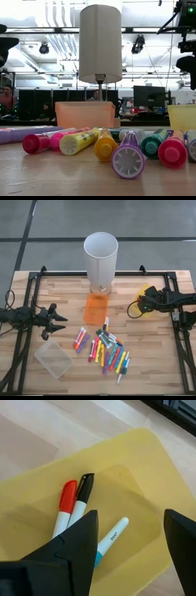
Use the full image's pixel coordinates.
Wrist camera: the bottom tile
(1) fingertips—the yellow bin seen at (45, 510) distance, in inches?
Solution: The yellow bin seen at (45, 510) lies roughly 5.3 inches from the fingertips.
